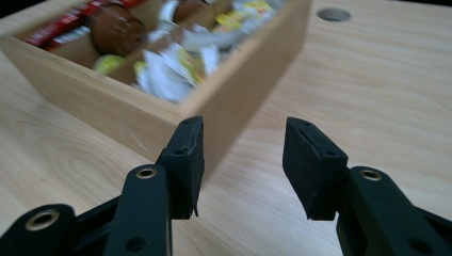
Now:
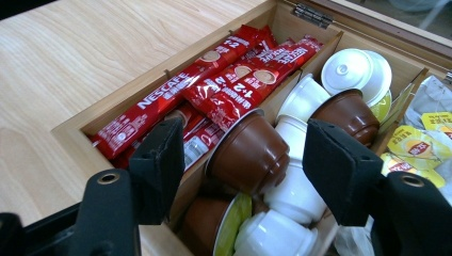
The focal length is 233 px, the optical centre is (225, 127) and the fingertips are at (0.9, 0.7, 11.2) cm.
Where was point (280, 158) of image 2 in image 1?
[131, 20]
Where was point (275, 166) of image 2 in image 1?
[127, 26]
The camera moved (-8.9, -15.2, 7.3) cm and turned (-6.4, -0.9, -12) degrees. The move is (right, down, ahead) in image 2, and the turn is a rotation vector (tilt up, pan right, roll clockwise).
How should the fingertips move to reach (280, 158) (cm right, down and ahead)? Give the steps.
Same point in image 1: (131, 20)
Lens distortion: small
Corrected for the turn = (131, 20) rotated by (6.4, 0.9, 12) degrees = (158, -31)
Shift in y = -31 - 158 = -189 px
Pixels from centre = -31 - 127 = -158 px
Depth = (focal length × move down - pixels from centre × move ahead) / shift = (233 × (-15.2) - (-158) × 7.3) / (-189) = (-3541.6 - (-1153.4)) / (-189) = -2388.2 / (-189) = 12.6 cm
Right of the camera = (x - centre x) × depth / focal length = (280 - 225) × 12.6 / 233 = 3.0 cm
Down from the camera = (y - centre y) × depth / focal length = (158 - 127) × 12.6 / 233 = 1.7 cm
From the fingertips = (right, down, depth) - fingertips = (3.0, 1.7, 12.6) - (0.9, 0.7, 11.2) = (2.1, 1.0, 1.4) cm
Would closing now pinch that exact spot? maybe
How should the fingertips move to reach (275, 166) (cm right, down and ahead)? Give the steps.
Same point in image 1: (127, 26)
Lens distortion: small
Corrected for the turn = (127, 26) rotated by (6.4, 0.9, 12) degrees = (152, -25)
Shift in y = -25 - 166 = -191 px
Pixels from centre = -25 - 127 = -152 px
Depth = (focal length × move down - pixels from centre × move ahead) / shift = (233 × (-15.2) - (-152) × 7.3) / (-191) = (-3541.6 - (-1109.6)) / (-191) = -2432 / (-191) = 12.7 cm
Right of the camera = (x - centre x) × depth / focal length = (275 - 225) × 12.7 / 233 = 2.7 cm
Down from the camera = (y - centre y) × depth / focal length = (166 - 127) × 12.7 / 233 = 2.1 cm
From the fingertips = (right, down, depth) - fingertips = (2.7, 2.1, 12.7) - (0.9, 0.7, 11.2) = (1.8, 1.4, 1.5) cm
Would closing now pinch that exact spot? no
